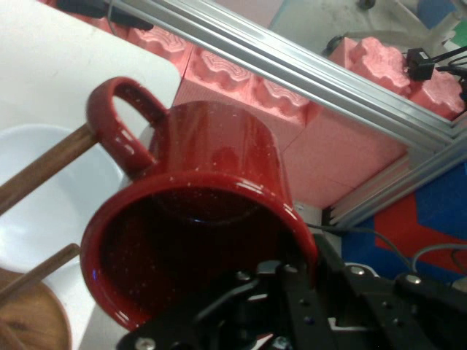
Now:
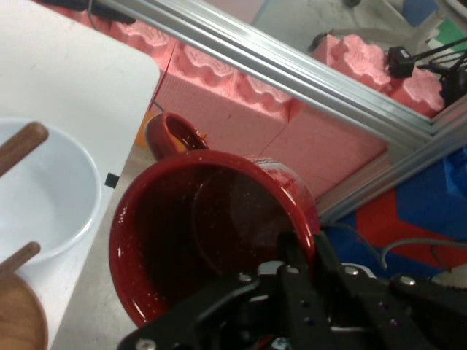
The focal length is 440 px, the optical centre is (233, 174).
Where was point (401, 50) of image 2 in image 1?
[420, 52]
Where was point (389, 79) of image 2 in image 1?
[408, 82]
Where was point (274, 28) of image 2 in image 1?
[288, 32]
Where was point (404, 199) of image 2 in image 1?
[425, 203]
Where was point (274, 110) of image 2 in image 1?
[291, 114]
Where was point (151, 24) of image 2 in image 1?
[167, 29]
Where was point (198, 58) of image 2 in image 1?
[215, 63]
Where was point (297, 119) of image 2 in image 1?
[314, 123]
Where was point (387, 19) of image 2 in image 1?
[402, 21]
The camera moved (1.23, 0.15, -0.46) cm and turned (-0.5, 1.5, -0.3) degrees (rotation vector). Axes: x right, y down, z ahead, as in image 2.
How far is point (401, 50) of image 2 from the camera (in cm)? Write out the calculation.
In image 1: (420, 52)
Lens distortion: small
Without the rotation = (420, 52) rotated by (0.5, -1.5, 0.3) degrees = (408, 50)
Parallax in x = 408 - 401 = 7 px, too small to triangulate
Depth by eye ~ 98.2 cm
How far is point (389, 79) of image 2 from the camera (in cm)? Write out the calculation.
In image 1: (408, 82)
Lens distortion: small
Without the rotation = (408, 82) rotated by (0.5, -1.5, 0.3) degrees = (396, 80)
Parallax in x = 396 - 389 = 7 px, too small to triangulate
Depth by eye ~ 96.7 cm
